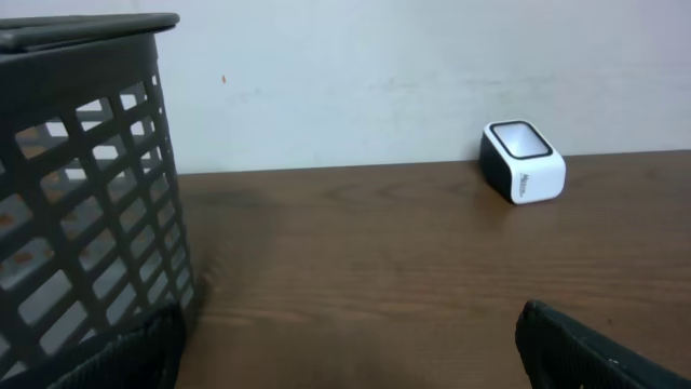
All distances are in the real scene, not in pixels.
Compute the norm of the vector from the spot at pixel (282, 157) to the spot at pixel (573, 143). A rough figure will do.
54 cm.
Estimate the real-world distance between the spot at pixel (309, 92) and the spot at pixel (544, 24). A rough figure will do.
39 cm.
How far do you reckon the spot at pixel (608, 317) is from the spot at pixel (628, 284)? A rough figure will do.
6 cm.
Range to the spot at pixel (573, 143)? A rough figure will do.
64 cm.
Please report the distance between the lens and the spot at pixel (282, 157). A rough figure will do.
66 cm.
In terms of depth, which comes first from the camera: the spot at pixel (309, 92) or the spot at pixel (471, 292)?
The spot at pixel (471, 292).
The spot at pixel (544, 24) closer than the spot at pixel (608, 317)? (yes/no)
No.
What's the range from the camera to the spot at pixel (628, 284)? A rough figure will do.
38 cm.
